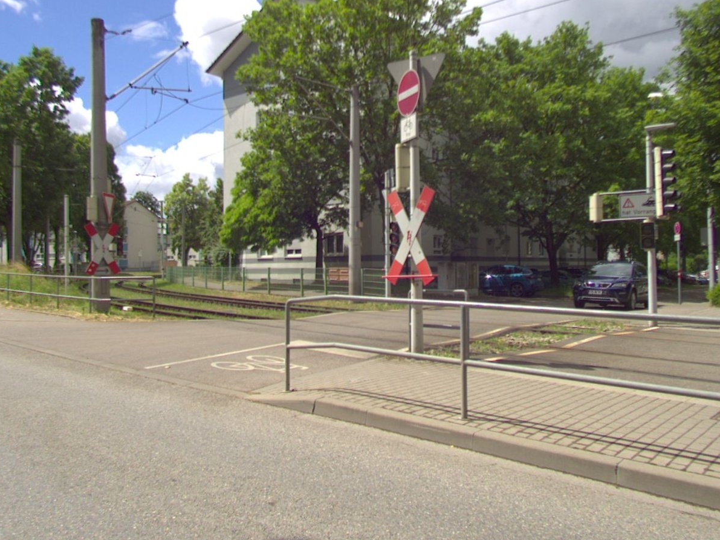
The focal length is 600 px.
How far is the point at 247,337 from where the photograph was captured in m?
10.5

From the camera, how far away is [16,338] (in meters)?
10.6

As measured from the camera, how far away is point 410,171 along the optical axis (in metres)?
21.9

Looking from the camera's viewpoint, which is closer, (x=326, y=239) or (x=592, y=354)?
(x=592, y=354)

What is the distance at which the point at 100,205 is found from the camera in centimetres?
6184

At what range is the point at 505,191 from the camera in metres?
23.3

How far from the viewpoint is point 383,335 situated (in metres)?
11.1

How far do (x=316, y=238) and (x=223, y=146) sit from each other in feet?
45.9

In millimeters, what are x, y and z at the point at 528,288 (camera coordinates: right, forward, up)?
(8392, 30708, -898)

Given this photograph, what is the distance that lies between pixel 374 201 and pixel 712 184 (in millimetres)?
11462

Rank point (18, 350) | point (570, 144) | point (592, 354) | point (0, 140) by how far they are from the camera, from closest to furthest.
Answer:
point (592, 354), point (18, 350), point (570, 144), point (0, 140)

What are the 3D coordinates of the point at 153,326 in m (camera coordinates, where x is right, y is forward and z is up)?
(-4.31, 12.42, -1.14)

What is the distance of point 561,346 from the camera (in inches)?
385

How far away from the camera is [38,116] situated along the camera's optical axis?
38765 mm

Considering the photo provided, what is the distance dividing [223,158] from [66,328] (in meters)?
30.2

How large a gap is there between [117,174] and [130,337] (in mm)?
60427

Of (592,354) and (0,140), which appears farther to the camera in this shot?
(0,140)

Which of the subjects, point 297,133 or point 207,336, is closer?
point 207,336

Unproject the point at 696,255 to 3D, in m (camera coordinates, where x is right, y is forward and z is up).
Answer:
(39.79, 73.45, 1.72)

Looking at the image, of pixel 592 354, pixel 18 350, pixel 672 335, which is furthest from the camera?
pixel 672 335

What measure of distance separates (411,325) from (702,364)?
585 centimetres

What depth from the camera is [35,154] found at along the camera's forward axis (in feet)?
128

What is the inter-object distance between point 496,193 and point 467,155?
7.06 feet
